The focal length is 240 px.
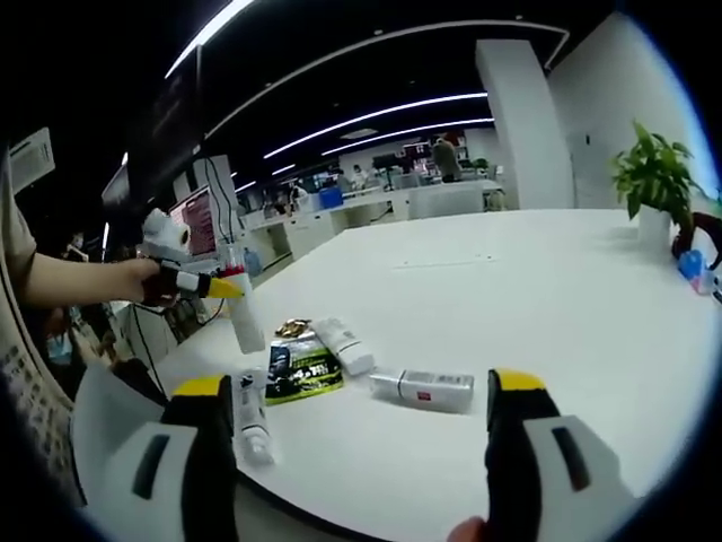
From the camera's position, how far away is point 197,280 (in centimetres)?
26.6

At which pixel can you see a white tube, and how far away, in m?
(344,344), 0.329 m

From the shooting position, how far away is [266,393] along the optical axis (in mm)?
293

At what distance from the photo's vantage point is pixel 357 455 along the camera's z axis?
18.8 centimetres

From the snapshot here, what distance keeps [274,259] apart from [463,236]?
3703 millimetres

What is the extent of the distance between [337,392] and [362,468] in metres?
0.12

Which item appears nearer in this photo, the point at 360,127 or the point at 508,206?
the point at 508,206

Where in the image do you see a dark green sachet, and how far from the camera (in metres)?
[300, 369], 0.332 metres

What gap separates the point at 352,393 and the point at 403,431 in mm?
91

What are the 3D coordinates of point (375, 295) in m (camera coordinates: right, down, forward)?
(0.035, 0.055, 0.521)

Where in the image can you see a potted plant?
(654,181)

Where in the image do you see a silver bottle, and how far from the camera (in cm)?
(424, 387), 22.6 cm

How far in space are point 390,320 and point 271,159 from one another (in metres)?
5.80

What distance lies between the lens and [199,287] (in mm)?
268

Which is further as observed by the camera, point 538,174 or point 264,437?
point 538,174

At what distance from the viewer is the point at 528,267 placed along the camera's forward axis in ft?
1.45

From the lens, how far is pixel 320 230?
2.92 m

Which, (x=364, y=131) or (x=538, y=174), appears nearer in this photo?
(x=538, y=174)

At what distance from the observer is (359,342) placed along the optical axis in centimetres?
33.0

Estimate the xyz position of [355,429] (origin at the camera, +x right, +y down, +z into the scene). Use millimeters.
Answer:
(-3, 177, 221)

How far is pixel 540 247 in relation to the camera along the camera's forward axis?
0.51 metres
